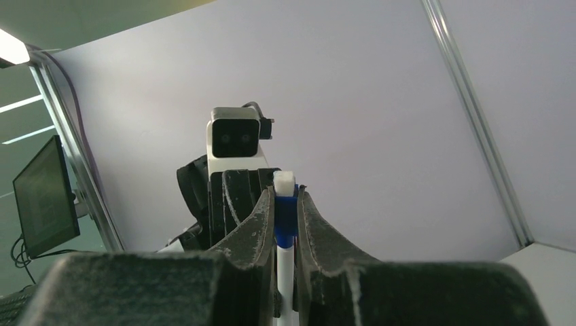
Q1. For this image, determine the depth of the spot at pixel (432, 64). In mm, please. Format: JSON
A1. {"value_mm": 852}

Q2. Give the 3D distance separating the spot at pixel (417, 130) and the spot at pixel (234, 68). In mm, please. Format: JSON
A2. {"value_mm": 539}

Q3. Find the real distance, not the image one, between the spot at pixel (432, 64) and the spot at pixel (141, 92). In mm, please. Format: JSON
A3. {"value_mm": 804}

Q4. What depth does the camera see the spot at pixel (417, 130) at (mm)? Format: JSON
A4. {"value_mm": 841}

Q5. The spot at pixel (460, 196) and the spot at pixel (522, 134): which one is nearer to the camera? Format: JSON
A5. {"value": "spot at pixel (522, 134)"}

